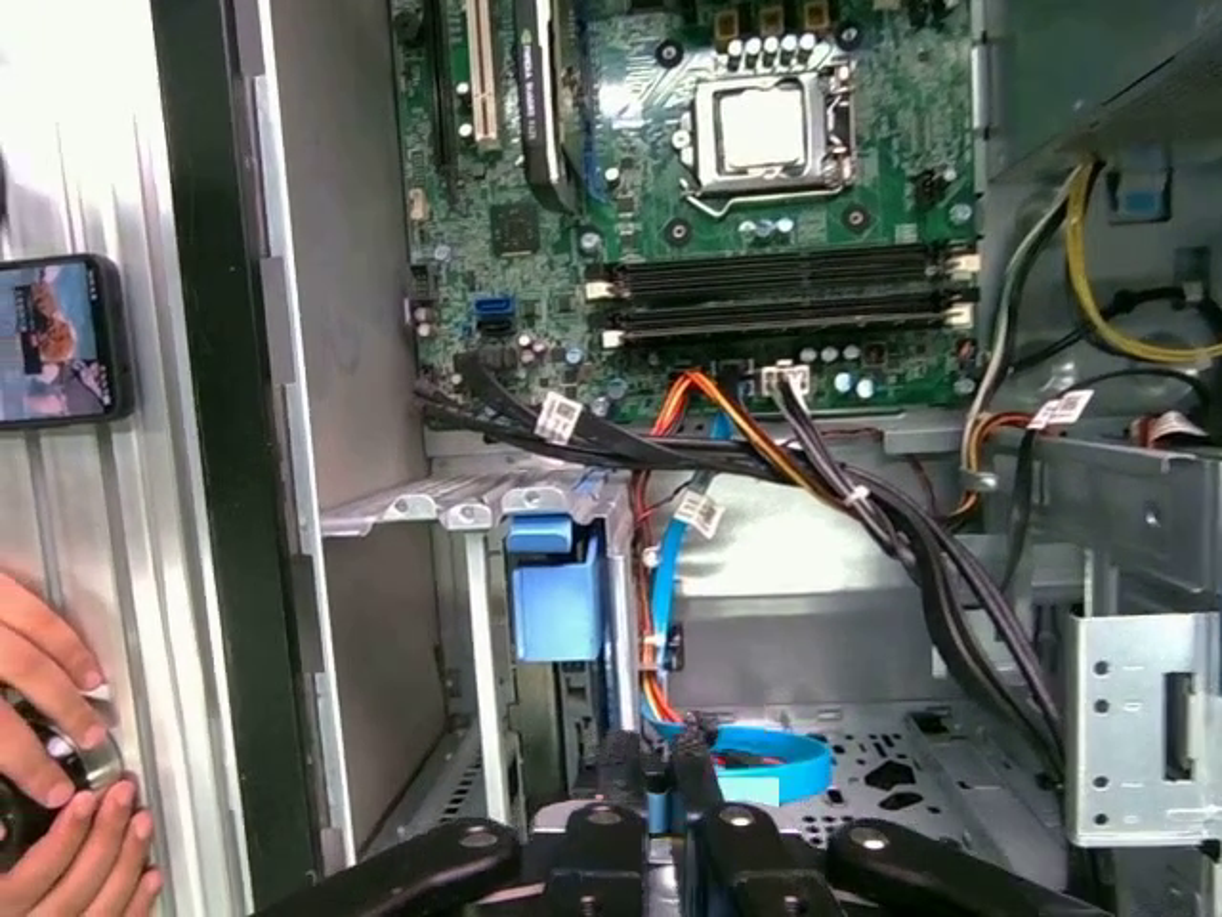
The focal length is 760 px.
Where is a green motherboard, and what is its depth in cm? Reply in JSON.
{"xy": [749, 199], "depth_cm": 31.8}
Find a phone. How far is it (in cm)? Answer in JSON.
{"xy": [65, 373], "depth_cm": 36.1}
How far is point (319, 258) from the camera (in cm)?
25.2
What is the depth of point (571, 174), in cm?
29.5
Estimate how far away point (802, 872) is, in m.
0.10
